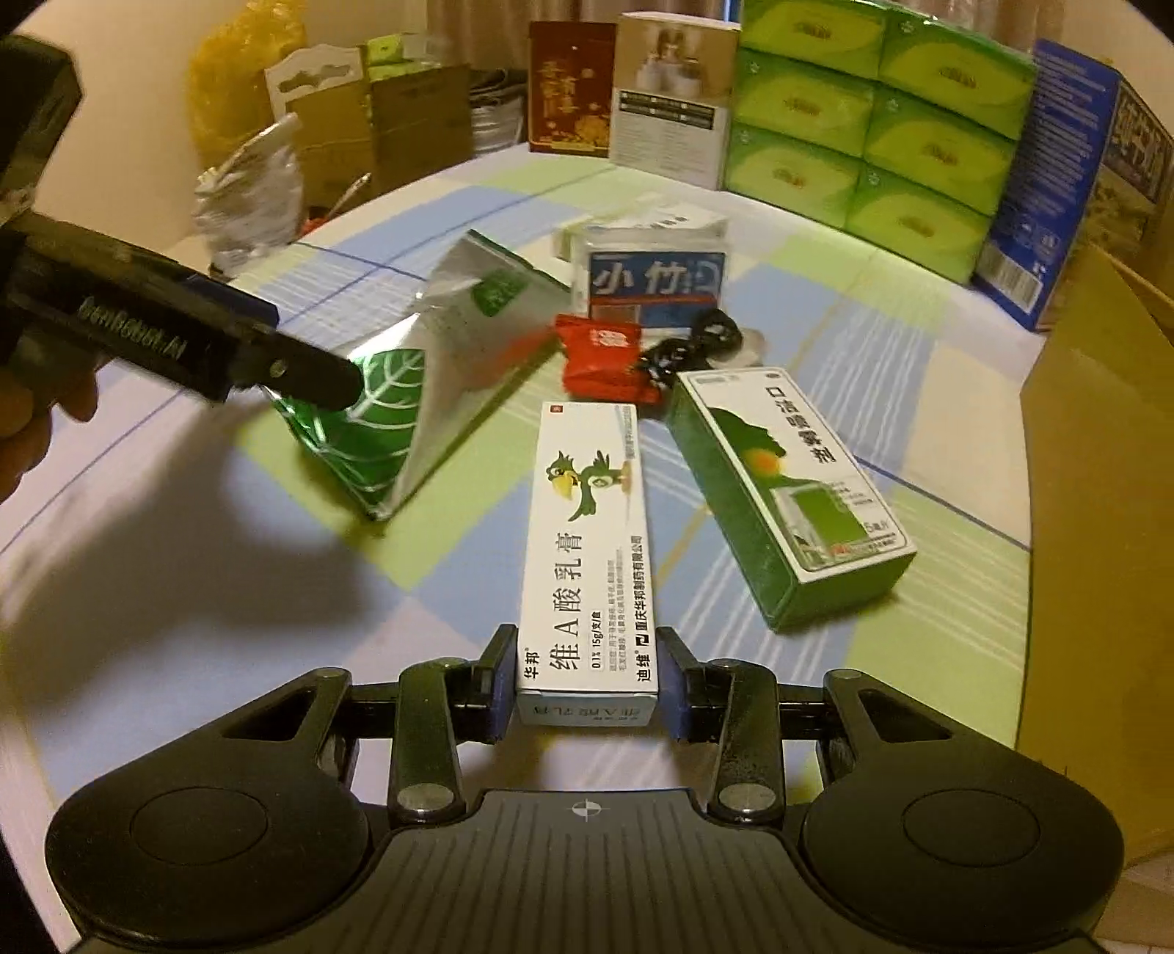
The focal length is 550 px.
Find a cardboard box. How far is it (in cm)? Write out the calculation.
Pixel: (585, 624)
Endpoints: (524, 564), (650, 564)
Apparent size = 650 - 524 = 126 px
Actual size: about 3.4 cm
Depth = focal length * actual size / apparent size = 550 * 3.4 / 126 = 14.8 cm
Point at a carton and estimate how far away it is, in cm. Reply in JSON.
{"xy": [674, 61], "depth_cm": 38.8}
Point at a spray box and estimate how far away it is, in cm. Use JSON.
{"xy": [817, 544], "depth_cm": 16.9}
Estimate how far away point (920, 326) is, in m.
0.328
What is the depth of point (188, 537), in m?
0.194
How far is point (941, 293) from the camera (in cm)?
37.1
